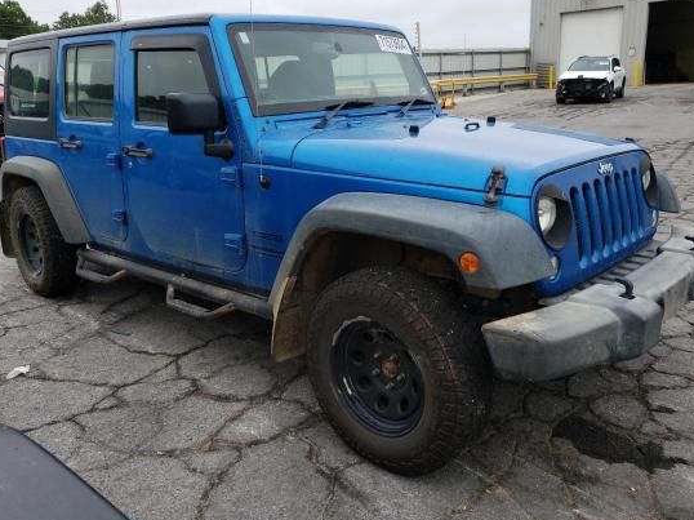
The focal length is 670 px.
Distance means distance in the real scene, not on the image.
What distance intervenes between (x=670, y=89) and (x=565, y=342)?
2587 cm

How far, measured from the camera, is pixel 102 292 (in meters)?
4.81

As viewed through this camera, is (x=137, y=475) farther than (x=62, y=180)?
No

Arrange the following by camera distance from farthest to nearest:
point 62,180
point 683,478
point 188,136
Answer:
point 62,180 → point 188,136 → point 683,478

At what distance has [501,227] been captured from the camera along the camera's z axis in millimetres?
2224

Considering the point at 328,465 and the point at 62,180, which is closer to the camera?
the point at 328,465

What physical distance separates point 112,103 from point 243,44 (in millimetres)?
1014

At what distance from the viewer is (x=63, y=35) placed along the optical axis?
4.10m

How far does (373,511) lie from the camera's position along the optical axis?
95.1 inches

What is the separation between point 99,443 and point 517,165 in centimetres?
208

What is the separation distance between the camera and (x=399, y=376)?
2.58 metres

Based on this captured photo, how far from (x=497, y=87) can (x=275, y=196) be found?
94.4ft

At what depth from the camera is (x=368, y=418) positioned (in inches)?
105

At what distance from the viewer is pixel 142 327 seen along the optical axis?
164 inches

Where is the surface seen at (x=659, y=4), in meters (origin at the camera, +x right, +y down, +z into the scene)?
(13.60, -11.11, 28.79)

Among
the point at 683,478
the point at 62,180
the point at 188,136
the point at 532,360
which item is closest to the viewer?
the point at 532,360

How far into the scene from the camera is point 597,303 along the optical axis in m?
2.31

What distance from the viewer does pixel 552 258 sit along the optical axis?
2410 mm

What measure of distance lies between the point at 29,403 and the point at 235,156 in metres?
1.58

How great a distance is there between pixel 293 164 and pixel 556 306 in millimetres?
1225

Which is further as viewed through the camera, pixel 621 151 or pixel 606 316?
pixel 621 151

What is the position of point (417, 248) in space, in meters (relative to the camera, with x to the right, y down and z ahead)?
(0.28, -0.05, 2.62)

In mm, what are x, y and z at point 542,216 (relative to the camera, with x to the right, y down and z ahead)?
(711, -160, 2426)
